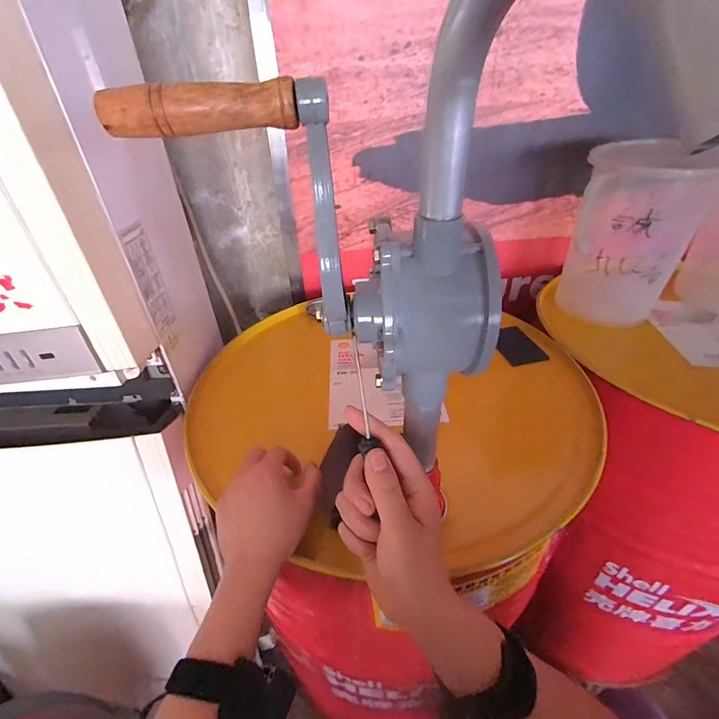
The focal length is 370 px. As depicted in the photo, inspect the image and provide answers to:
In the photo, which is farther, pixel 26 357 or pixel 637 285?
pixel 637 285

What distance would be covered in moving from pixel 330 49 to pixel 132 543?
92.7cm

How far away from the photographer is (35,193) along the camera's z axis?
340mm

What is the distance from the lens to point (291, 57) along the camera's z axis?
59.9 centimetres

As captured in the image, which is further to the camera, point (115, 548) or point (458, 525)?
point (115, 548)

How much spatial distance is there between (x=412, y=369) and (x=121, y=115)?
21.7 cm

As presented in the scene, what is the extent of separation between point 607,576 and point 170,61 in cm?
120.7

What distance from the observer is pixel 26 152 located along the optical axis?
0.323 m

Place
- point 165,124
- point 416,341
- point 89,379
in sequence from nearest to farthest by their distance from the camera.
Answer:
point 165,124 < point 416,341 < point 89,379

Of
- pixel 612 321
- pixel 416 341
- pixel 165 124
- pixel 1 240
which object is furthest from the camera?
pixel 612 321

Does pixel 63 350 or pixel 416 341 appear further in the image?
pixel 63 350

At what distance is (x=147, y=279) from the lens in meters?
0.474

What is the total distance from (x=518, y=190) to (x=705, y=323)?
422 mm

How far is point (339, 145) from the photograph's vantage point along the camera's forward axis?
26.97 inches

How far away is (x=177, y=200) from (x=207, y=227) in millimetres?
198

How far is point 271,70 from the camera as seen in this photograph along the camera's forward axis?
0.613m

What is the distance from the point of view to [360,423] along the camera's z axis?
0.915 ft

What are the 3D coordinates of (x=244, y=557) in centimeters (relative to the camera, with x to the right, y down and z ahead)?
(-10.3, 17.7, 32.9)

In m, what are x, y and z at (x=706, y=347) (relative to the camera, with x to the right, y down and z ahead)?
(0.576, -0.019, 0.608)

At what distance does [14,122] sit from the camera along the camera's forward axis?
1.019 feet

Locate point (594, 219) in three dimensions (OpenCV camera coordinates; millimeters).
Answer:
(387, -229, 606)

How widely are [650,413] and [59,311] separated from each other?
777mm

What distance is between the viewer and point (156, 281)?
19.53 inches
